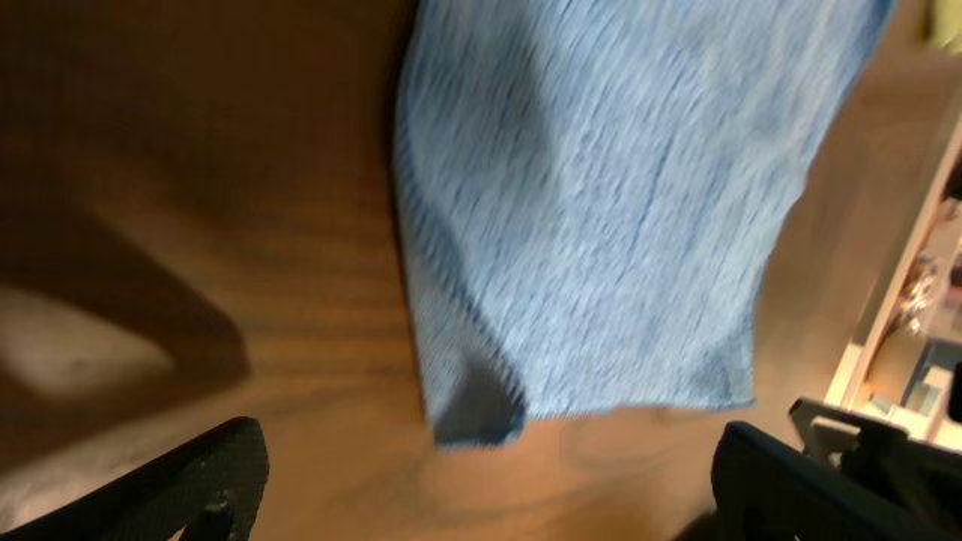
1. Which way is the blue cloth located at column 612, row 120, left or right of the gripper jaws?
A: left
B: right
B: right
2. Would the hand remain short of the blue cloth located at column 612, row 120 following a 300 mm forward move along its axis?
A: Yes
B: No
B: No
